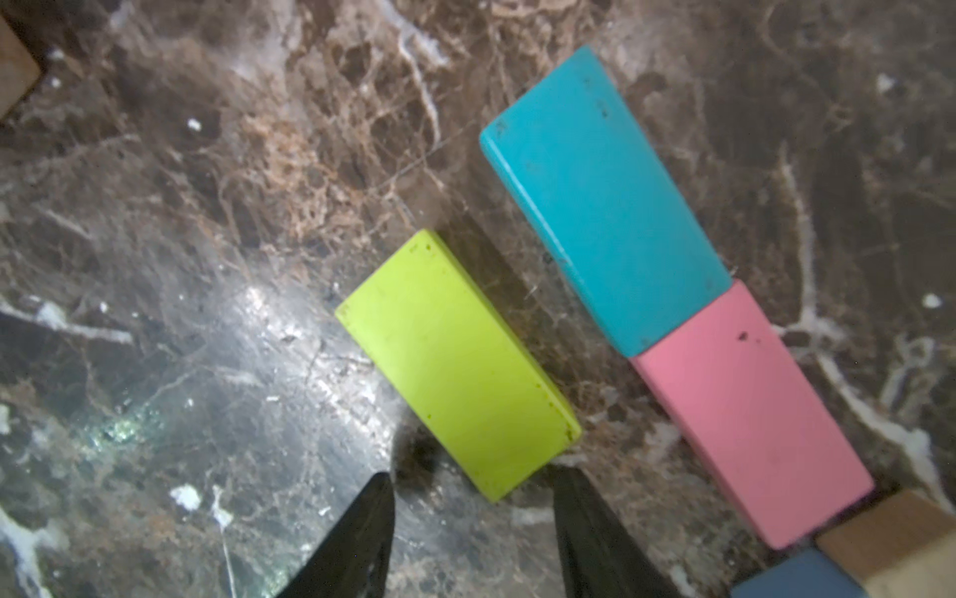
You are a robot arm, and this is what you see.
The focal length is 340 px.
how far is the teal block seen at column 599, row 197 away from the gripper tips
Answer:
7.9 centimeters from the fingertips.
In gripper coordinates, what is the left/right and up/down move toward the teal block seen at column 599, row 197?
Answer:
Go 2.7 centimeters to the right and 7.3 centimeters up.
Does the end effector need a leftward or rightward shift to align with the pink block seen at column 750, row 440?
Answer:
Right for the pink block seen at column 750, row 440.
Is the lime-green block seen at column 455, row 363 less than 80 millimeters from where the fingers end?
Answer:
Yes.
